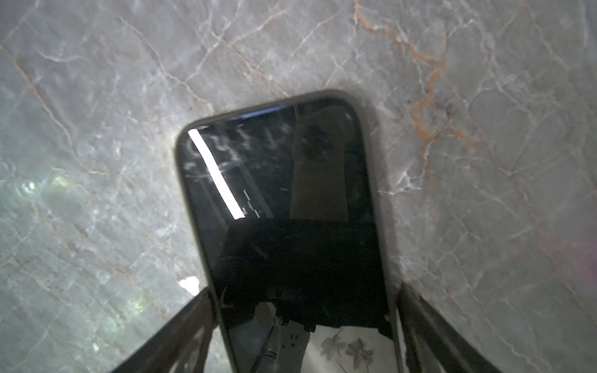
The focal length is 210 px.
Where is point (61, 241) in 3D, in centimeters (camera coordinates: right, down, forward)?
(-11.2, 2.7, 9.7)

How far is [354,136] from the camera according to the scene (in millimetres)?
86

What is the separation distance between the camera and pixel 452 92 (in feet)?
0.280

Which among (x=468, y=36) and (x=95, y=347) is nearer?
(x=468, y=36)

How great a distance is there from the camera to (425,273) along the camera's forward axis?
96 millimetres

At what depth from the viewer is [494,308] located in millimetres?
98

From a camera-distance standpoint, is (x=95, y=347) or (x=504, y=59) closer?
(x=504, y=59)

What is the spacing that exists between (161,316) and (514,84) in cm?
18.2

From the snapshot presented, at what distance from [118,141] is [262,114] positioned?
6.4cm

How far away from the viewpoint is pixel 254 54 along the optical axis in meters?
0.085

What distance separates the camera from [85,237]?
0.315ft

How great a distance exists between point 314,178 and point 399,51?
0.190 ft

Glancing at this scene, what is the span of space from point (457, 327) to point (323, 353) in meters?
0.064

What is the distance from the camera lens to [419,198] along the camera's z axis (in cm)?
9.1

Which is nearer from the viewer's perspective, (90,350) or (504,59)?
(504,59)

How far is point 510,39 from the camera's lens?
0.082 m

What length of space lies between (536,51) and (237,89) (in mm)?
120

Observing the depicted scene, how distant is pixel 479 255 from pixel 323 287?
0.071 meters

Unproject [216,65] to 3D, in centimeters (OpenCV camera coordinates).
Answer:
(-3.6, -4.3, 8.5)

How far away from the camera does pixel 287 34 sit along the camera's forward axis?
83mm

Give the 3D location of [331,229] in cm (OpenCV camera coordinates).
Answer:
(1.1, 2.0, 9.1)
